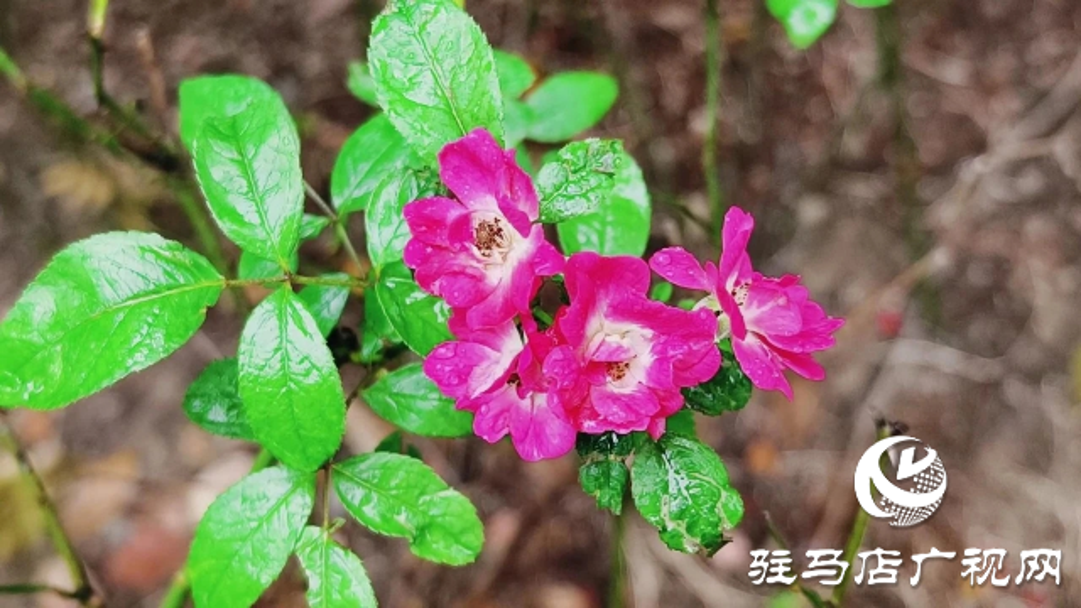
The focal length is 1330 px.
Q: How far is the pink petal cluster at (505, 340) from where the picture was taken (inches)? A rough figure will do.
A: 11 inches.
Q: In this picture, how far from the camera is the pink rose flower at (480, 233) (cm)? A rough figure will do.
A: About 28 centimetres from the camera.
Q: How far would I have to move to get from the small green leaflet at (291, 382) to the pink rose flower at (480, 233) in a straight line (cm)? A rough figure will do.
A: It comes to 5 centimetres.
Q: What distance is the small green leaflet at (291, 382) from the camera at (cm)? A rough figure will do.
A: I'd estimate 29 centimetres.
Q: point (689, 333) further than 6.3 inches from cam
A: yes
